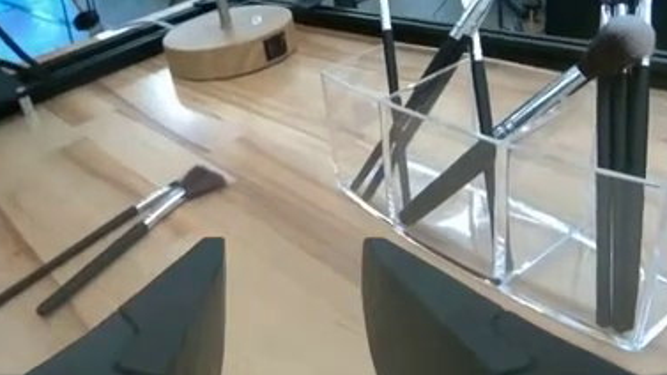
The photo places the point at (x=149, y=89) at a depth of 55.6 centimetres.
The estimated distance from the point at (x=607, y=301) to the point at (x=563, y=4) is 232.9 centimetres.
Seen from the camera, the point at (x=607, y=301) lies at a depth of 24.9 centimetres.
